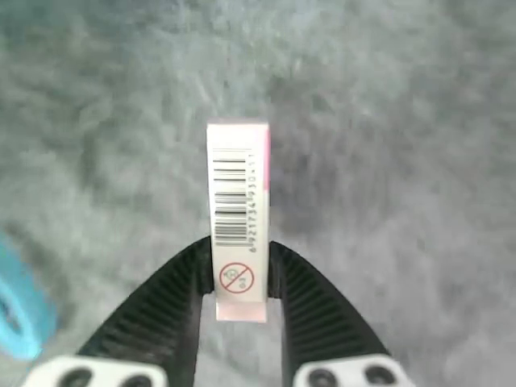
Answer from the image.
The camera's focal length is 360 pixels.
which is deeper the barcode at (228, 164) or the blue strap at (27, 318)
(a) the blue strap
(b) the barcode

a

